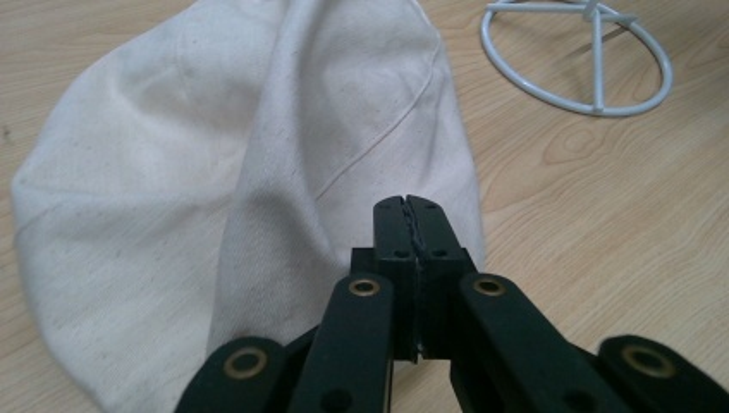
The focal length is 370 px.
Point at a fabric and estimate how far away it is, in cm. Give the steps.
Pixel: (171, 236)
Edge pixels: (24, 282), (450, 80)
Span in pixels = sqrt((450 - 24)^2 + (282 - 80)^2) = 471 px
Real span: about 21.3 cm
Distance = focal length * real span / span in pixels = 370 * 21.3 / 471 = 16.7 cm
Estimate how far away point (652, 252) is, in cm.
18.5
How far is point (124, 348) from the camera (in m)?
0.123
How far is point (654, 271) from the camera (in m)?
0.179
